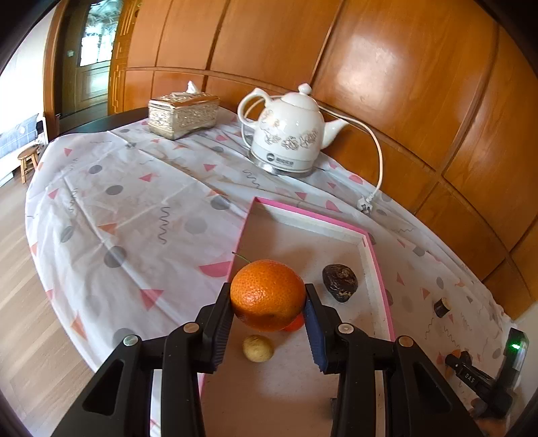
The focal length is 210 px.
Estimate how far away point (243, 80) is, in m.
0.499
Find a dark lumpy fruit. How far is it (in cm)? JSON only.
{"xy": [340, 281], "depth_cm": 22.2}
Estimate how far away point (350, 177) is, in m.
0.465
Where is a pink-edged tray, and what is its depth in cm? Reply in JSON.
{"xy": [279, 396], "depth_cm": 14.0}
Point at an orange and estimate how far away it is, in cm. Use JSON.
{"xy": [268, 293], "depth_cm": 9.2}
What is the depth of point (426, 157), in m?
0.360
